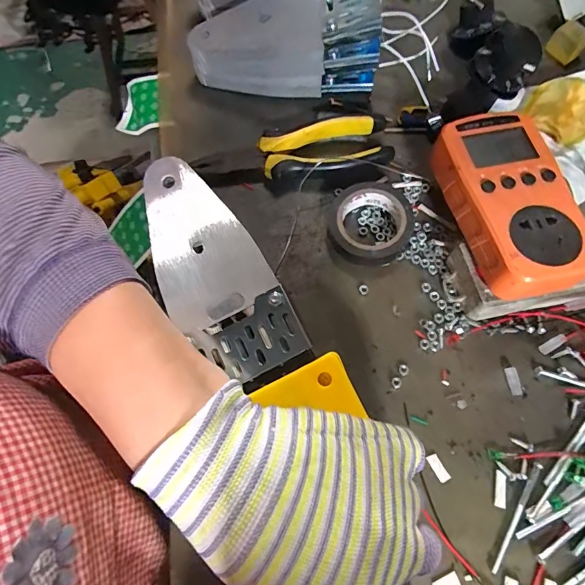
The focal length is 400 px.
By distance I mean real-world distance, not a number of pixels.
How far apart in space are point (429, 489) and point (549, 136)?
29.5cm

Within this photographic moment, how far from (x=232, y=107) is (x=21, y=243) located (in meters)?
0.230

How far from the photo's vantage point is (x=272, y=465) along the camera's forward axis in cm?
17.8

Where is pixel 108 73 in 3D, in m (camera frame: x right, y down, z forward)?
(-0.652, -0.778, 1.427)

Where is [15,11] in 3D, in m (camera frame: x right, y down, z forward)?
(-0.984, -0.998, 1.428)

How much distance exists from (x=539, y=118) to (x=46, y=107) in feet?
4.985

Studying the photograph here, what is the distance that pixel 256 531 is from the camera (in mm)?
166

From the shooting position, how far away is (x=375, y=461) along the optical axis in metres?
0.184

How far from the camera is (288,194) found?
334mm

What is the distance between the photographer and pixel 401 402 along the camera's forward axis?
27.5cm

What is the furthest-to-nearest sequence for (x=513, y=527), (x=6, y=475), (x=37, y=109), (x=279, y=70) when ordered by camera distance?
(x=37, y=109) → (x=279, y=70) → (x=513, y=527) → (x=6, y=475)

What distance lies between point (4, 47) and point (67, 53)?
0.190 m

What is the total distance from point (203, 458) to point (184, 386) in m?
0.035

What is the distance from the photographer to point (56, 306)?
7.70 inches

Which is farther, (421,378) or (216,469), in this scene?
(421,378)

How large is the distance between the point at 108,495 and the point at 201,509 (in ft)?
0.263

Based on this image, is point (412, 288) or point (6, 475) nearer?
point (6, 475)

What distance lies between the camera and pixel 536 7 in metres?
0.442

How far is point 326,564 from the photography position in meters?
0.161

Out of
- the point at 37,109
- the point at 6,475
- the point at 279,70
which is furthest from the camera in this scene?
the point at 37,109

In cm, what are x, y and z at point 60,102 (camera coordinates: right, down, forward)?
(-77.5, -63.3, 134.2)

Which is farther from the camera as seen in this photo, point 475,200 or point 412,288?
point 412,288

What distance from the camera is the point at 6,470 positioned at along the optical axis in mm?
169
